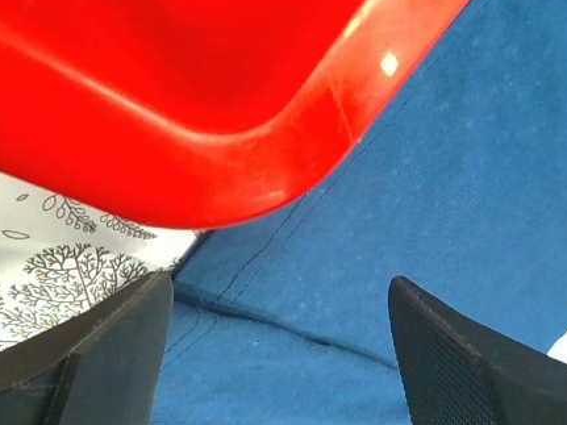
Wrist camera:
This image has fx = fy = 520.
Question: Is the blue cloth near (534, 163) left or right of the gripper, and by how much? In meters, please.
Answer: Probably 0.106 meters right.

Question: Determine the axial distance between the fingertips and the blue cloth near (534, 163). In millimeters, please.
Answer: Estimated 73 millimeters.

